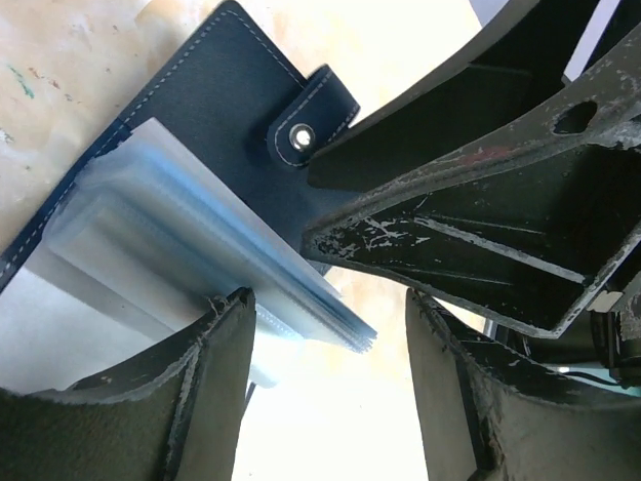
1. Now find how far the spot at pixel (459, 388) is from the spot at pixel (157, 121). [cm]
12.4cm.
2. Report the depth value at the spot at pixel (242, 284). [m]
0.151m.
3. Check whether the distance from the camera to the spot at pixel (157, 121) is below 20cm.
Yes.
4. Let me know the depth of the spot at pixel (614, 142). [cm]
9.5cm.
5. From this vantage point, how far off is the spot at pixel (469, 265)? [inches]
5.2in.
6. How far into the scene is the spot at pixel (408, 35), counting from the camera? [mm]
322mm.
